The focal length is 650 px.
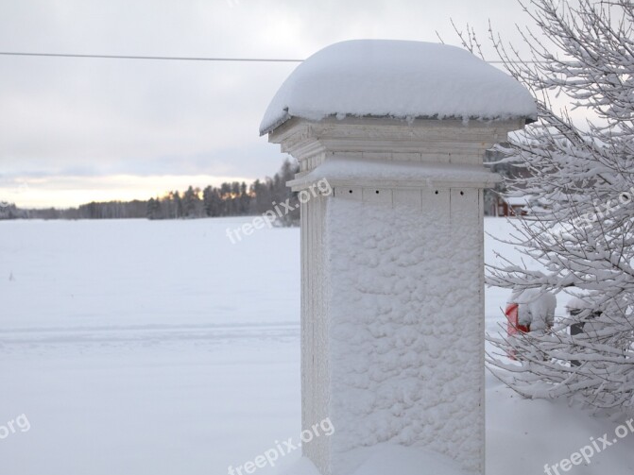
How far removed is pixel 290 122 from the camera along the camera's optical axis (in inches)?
133

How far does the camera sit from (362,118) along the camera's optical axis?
320cm

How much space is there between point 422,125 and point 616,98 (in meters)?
2.16

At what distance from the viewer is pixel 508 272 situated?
4854mm

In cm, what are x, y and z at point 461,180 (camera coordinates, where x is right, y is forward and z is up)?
(75, 343, 30)

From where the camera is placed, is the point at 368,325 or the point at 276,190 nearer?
the point at 368,325

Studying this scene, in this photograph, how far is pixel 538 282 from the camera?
15.3ft

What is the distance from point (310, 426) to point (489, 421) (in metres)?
1.36

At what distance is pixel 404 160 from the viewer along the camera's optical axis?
3410 millimetres

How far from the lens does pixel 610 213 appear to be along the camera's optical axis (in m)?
4.63

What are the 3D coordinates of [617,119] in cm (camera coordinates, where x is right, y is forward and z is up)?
(219, 481, 86)

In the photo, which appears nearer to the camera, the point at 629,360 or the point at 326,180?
the point at 326,180

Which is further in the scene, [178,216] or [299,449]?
[178,216]

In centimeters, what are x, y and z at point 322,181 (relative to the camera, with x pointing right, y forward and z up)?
(3, 334, 28)

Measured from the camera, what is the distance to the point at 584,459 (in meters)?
3.99

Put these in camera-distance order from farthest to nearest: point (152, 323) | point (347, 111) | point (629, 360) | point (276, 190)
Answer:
1. point (276, 190)
2. point (152, 323)
3. point (629, 360)
4. point (347, 111)

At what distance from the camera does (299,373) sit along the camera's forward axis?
767cm

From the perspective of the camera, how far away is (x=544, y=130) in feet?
16.5

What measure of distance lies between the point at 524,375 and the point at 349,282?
2198 millimetres

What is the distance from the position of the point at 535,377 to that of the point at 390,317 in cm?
191

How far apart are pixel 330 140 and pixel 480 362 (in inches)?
56.8

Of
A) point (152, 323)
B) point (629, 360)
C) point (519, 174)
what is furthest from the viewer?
point (152, 323)

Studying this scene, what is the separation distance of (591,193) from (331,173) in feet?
8.05
